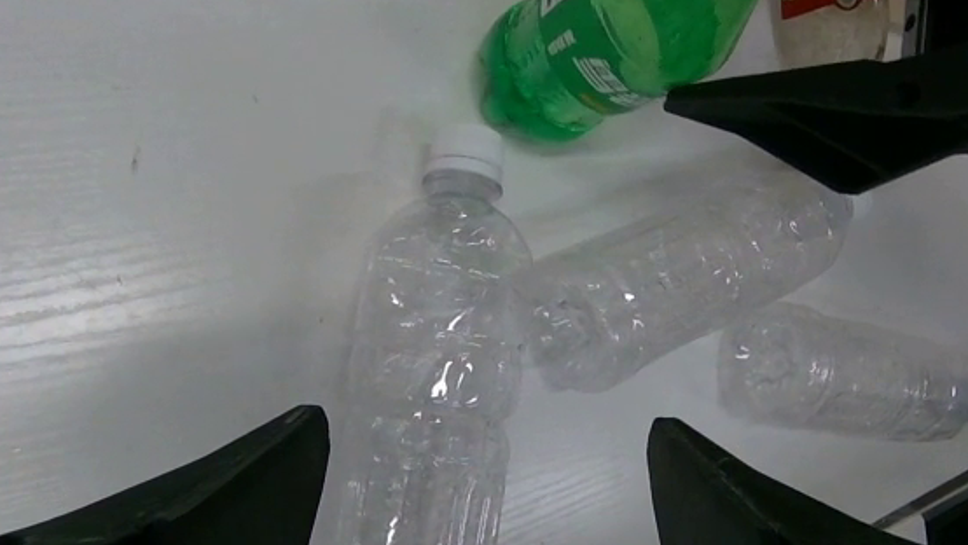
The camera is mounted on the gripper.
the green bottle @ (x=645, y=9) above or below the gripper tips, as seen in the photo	Above
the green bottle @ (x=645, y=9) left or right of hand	Right
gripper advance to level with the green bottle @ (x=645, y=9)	136 mm
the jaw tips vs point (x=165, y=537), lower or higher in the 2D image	Higher
